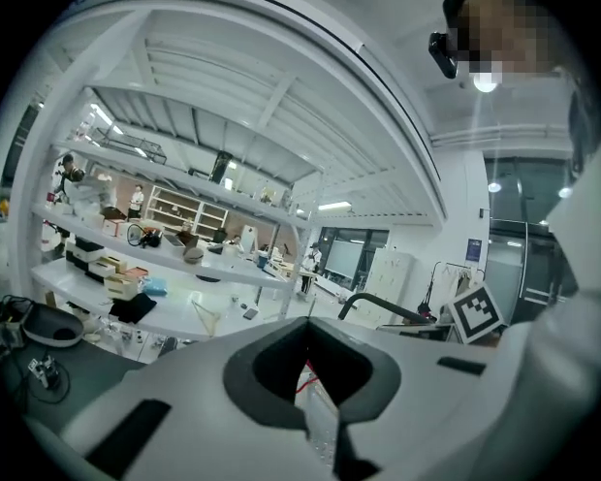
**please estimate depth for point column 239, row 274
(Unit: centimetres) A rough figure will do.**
78 centimetres, roughly.

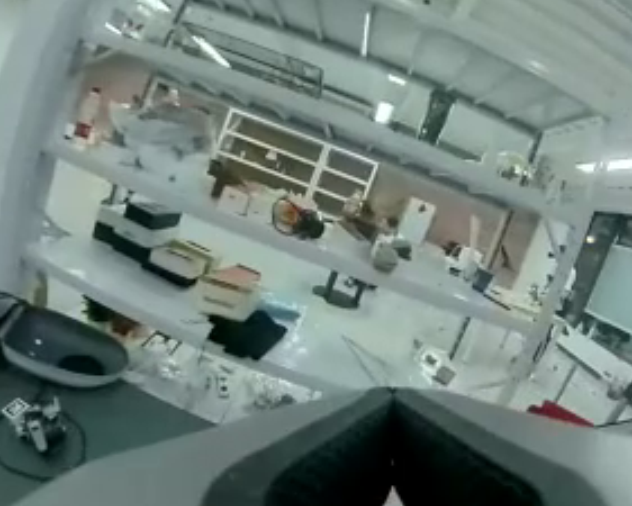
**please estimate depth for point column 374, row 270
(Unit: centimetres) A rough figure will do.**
104 centimetres, roughly.

